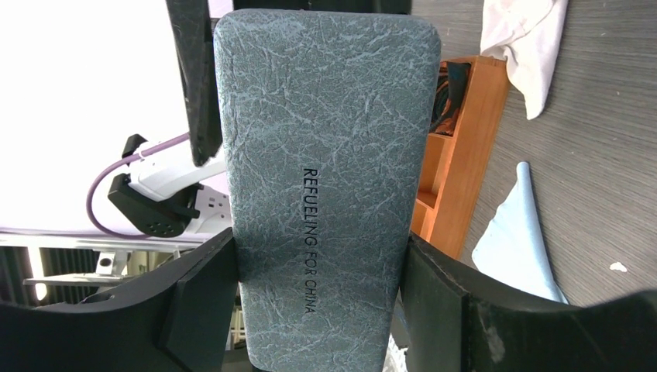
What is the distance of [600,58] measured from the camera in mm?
273

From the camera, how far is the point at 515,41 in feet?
1.13

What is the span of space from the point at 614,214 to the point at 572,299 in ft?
0.25

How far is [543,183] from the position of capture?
31.1cm

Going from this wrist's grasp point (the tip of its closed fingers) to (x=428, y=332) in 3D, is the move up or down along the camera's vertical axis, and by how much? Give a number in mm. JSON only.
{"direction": "down", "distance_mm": 22}

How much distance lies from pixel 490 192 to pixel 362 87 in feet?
1.10

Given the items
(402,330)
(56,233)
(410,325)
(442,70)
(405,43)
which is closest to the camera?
(405,43)

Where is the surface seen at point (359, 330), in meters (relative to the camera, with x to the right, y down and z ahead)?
(0.013, 0.053, 0.127)

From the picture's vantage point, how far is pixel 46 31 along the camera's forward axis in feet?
2.21

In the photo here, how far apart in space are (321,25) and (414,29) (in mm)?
24

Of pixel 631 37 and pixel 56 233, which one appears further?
pixel 56 233

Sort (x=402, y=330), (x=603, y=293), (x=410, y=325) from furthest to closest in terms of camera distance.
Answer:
(x=402, y=330)
(x=603, y=293)
(x=410, y=325)

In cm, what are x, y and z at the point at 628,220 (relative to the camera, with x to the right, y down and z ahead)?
(22.2, 2.2, 24.2)

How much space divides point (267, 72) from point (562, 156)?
12.06 inches

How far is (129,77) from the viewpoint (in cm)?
72.4

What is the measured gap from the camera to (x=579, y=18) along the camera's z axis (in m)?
0.29

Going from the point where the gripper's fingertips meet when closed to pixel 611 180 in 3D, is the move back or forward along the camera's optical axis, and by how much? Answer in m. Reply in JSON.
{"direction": "forward", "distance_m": 0.106}

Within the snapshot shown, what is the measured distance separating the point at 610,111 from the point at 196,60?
304 millimetres

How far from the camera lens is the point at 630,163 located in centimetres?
24.4

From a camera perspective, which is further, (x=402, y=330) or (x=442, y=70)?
(x=402, y=330)

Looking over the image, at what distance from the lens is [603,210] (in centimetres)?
25.8

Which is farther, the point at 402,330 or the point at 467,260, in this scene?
the point at 402,330

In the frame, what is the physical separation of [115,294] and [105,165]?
2.969ft

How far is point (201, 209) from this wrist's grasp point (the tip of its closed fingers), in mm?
371

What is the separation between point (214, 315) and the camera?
10.1cm

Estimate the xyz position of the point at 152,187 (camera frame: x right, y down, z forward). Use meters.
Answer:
(-0.208, -0.004, 0.404)

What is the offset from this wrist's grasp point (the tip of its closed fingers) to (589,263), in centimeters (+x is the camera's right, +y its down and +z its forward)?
(21.5, 4.0, 11.6)
